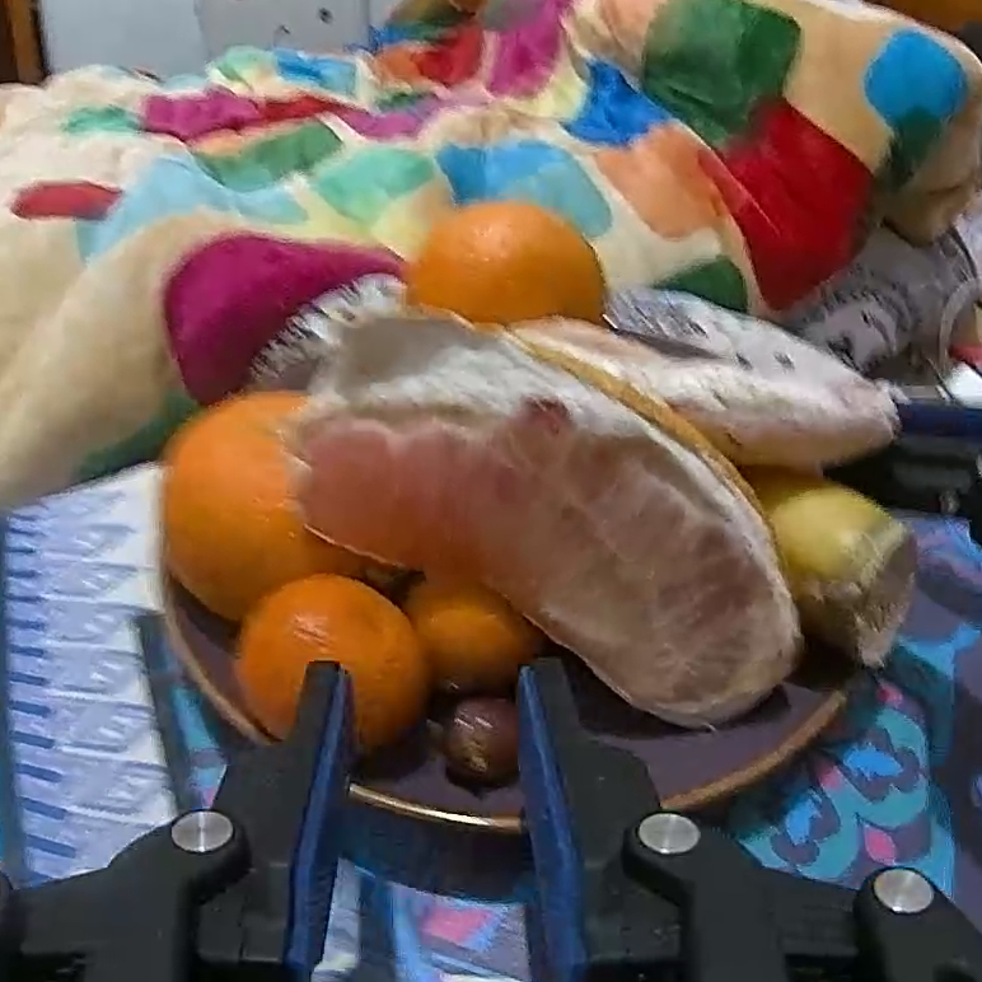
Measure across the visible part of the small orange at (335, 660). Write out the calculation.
Actual span ~ 3.7 cm
Opposite edges: (237, 647), (427, 673)
Span in the image = sqrt((427 - 237)**2 + (673 - 647)**2) = 192 px
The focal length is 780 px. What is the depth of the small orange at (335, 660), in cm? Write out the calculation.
Distance from the camera = focal length * actual span / span in the image = 780 * 3.7 / 192 = 15.0 cm
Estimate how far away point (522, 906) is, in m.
0.143
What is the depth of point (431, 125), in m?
0.570
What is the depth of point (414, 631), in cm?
15.6
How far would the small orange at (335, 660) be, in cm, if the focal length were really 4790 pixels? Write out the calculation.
Distance from the camera = focal length * actual span / span in the image = 4790 * 3.7 / 192 = 92.3 cm
